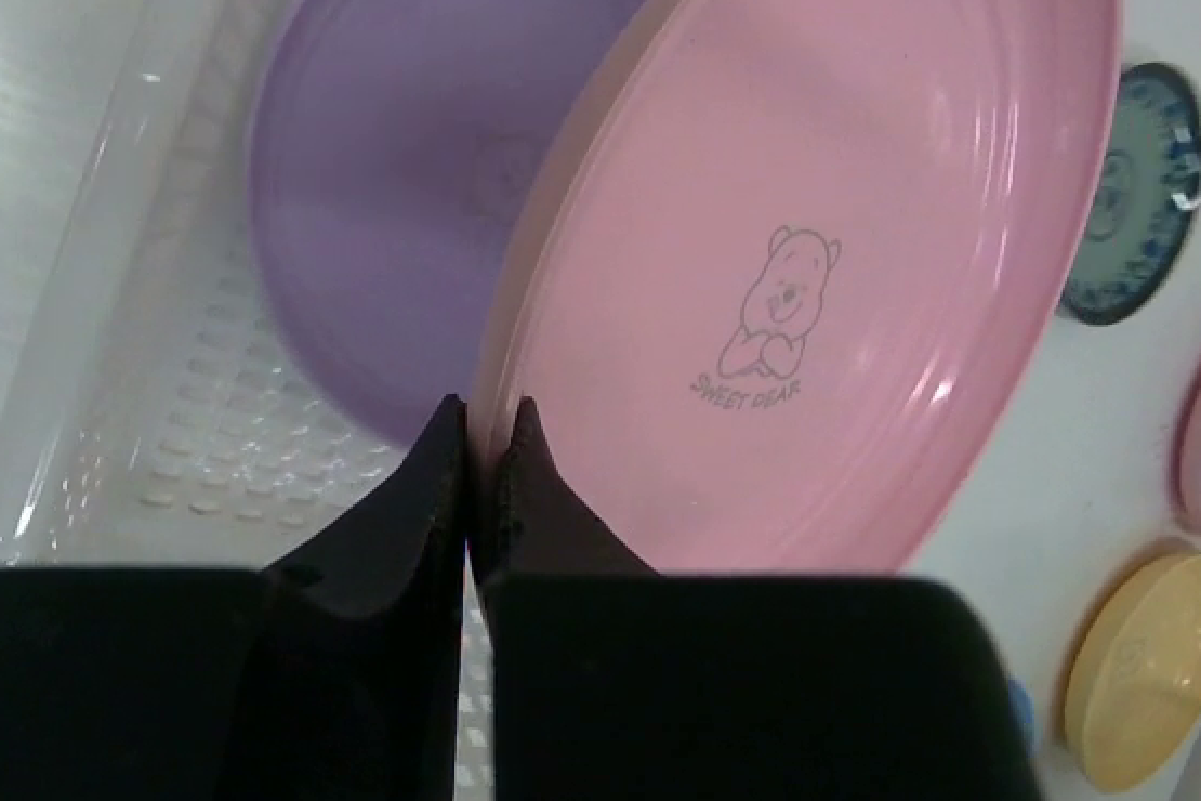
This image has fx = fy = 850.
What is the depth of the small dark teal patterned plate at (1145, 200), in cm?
48.4
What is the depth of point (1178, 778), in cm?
76.5
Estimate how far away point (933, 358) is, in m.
0.228
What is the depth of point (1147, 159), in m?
0.502
